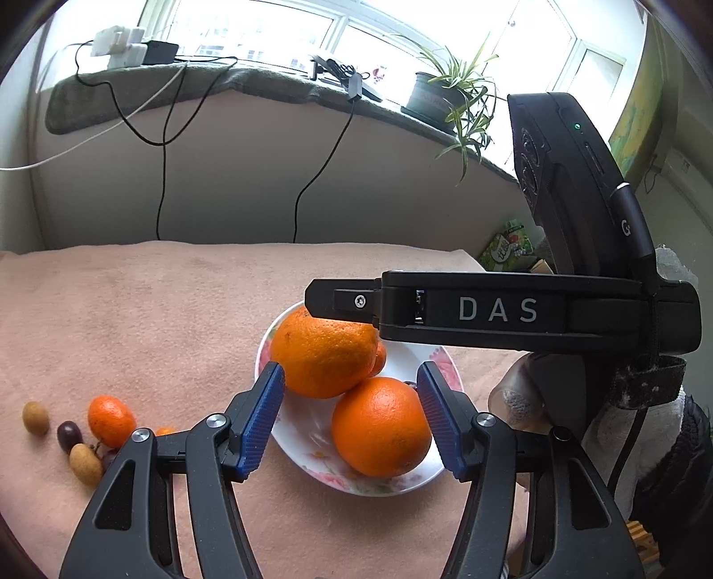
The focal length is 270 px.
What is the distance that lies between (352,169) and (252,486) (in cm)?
45.5

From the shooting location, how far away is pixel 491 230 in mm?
772

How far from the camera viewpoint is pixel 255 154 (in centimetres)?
34.2

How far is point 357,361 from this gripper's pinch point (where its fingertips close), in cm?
2.6

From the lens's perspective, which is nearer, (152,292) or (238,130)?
(152,292)

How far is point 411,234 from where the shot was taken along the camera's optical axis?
2.040 ft

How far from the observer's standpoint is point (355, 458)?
0.460 ft

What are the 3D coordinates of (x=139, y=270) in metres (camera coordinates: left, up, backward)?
(0.211, 0.026, -0.212)

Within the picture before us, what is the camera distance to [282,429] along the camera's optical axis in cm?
15.3

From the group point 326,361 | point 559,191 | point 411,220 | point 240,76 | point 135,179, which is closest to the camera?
point 559,191

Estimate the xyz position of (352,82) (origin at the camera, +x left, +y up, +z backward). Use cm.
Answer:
(-0.1, 34.0, -33.8)

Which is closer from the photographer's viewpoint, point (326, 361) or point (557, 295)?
point (557, 295)

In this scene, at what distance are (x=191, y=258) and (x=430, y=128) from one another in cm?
46.0

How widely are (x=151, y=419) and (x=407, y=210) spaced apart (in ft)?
1.850

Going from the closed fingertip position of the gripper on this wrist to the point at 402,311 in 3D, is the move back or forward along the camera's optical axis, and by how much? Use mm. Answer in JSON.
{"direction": "back", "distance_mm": 61}

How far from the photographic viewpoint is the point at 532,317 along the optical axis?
0.182 feet

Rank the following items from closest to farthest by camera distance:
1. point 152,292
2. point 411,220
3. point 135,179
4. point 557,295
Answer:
point 557,295
point 152,292
point 135,179
point 411,220

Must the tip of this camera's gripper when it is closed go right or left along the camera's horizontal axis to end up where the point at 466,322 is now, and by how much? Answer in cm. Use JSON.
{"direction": "right", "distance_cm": 2.8}

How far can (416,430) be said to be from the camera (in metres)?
0.139

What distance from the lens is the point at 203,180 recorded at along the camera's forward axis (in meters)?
0.332

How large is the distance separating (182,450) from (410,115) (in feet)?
2.061

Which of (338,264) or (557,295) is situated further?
(338,264)

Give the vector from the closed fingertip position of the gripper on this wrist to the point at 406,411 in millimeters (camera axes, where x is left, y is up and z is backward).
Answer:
(-32, -31, -15)

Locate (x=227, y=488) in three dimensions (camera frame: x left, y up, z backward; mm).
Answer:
(31, -48, -51)

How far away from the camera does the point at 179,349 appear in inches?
7.31

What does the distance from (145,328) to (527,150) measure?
0.920 feet

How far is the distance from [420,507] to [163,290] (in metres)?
0.288
